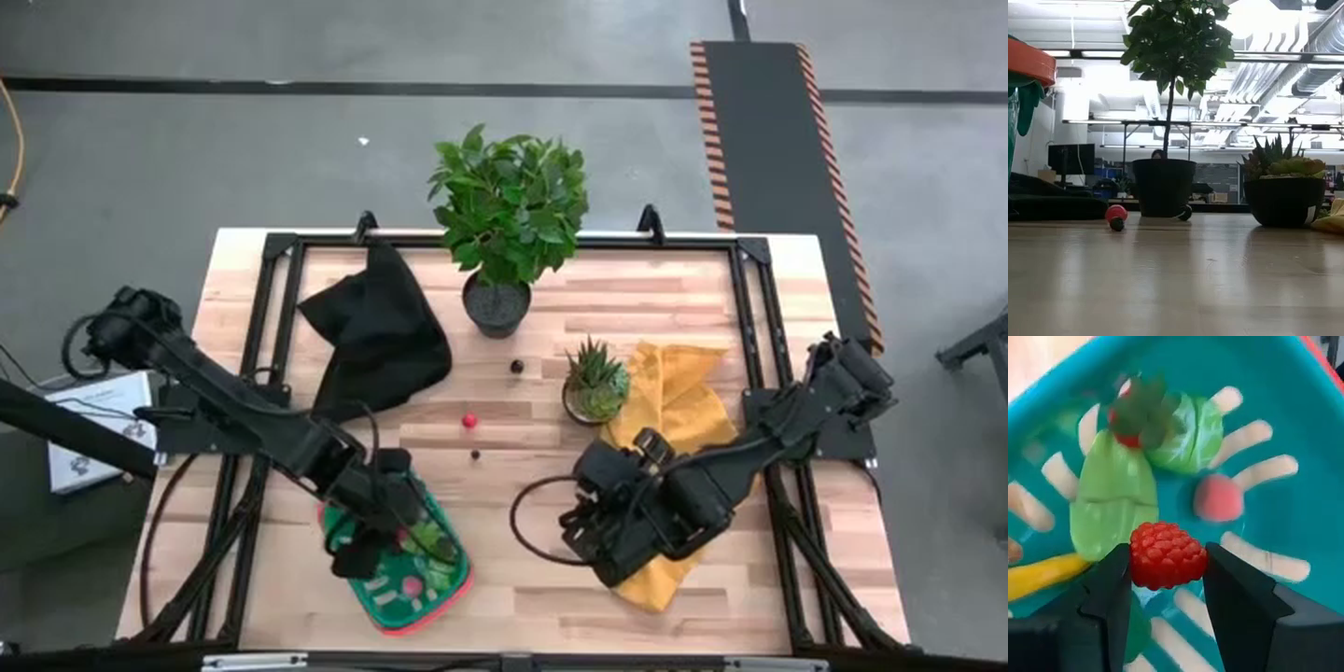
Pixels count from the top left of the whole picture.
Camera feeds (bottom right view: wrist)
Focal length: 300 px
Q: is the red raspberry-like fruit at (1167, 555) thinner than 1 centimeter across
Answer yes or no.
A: No
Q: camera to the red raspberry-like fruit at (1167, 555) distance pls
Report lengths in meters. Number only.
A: 0.095
